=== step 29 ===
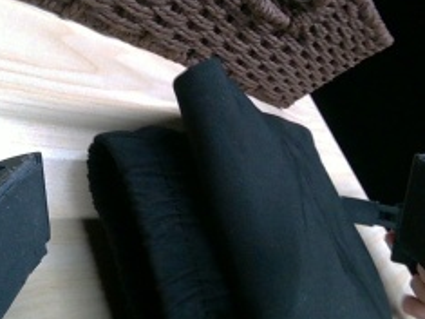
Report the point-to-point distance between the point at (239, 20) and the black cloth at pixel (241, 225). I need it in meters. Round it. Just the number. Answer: 0.18
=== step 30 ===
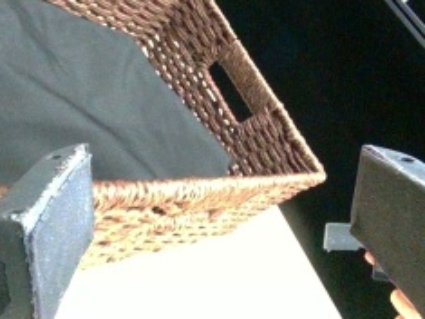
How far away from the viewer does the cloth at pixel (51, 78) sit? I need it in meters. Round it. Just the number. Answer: 0.24
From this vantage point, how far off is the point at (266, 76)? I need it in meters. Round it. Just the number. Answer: 1.45
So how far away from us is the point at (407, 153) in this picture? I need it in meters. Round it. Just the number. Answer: 1.22
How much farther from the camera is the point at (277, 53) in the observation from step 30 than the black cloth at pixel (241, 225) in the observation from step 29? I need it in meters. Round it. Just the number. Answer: 1.32
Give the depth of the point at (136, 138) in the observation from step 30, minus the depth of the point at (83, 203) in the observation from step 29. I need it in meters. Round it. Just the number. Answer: 0.16
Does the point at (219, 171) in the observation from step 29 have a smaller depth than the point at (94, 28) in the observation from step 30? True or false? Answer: True
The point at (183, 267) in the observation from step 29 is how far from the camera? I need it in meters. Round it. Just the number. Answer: 0.10
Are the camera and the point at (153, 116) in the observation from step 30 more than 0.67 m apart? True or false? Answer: False
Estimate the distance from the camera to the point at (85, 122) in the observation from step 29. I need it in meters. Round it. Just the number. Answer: 0.17
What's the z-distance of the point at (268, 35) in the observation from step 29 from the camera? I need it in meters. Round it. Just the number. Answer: 0.28
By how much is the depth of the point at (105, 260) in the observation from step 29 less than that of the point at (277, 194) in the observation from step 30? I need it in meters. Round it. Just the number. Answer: 0.19
